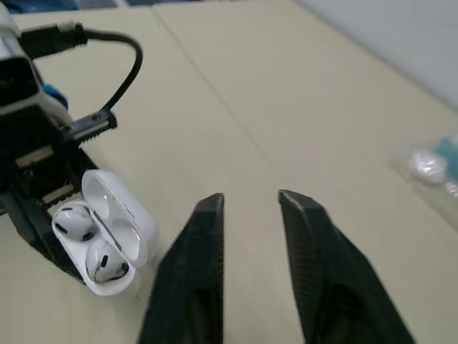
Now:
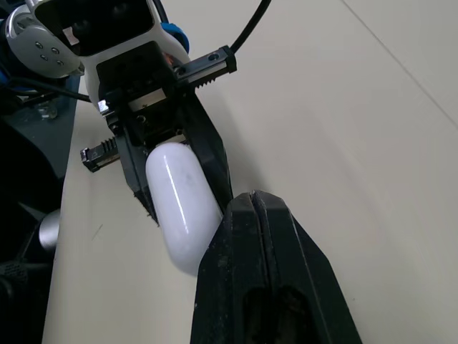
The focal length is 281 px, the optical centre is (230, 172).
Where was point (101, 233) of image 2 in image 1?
out of view
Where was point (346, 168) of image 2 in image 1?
hidden
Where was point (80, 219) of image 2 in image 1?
out of view
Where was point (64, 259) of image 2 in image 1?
out of view
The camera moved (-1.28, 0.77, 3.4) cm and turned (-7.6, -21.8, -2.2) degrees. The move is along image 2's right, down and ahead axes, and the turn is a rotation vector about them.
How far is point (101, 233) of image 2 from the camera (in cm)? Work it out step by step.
Same point in image 1: out of view, so can't triangulate
Estimated depth ≈ 26.4 cm
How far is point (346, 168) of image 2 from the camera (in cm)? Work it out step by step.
Same point in image 1: hidden, so can't triangulate
Estimated depth ≈ 25.1 cm
